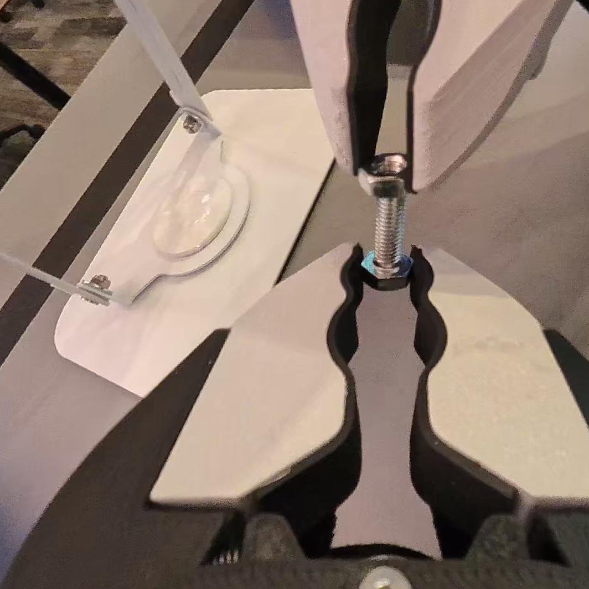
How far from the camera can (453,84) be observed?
8.2 centimetres

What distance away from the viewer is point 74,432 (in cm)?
30.4

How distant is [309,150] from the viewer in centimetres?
29.0

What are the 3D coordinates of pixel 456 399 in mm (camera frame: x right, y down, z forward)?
(29, 18, 73)

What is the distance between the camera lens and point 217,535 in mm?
63

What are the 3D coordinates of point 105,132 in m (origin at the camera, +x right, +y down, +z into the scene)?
(-0.162, -0.149, 0.452)

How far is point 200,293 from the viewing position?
0.290 m

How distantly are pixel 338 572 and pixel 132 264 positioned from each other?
307 mm

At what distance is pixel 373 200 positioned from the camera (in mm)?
250

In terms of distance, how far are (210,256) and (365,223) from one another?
10.1 cm

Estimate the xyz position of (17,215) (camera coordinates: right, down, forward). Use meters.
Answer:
(-0.238, -0.073, 0.468)

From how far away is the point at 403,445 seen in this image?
7.37 inches

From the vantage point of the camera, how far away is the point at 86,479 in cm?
7.3

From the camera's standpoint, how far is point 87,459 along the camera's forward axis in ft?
0.250
